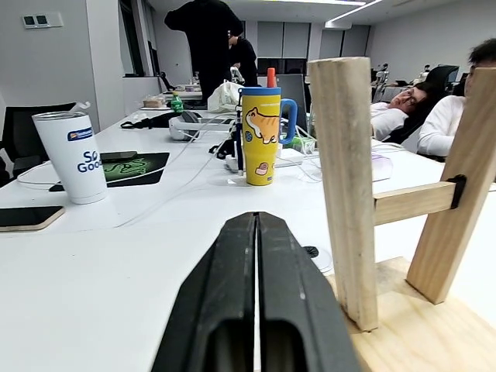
Prompt: In standard pixel coordinates, does the yellow cup have a smaller x-coordinate than the wooden strip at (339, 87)?
1) yes
2) no
Response: 1

Prompt: Assuming the lens faces north, is the wooden strip east or west of the yellow cup?
1) east
2) west
Response: 1

Prompt: Is it true that the wooden strip is closer to the camera than the yellow cup?
1) no
2) yes
Response: 2

Prompt: Does reaching the wooden strip with the camera take a longer move than reaching the yellow cup?
1) yes
2) no
Response: 2

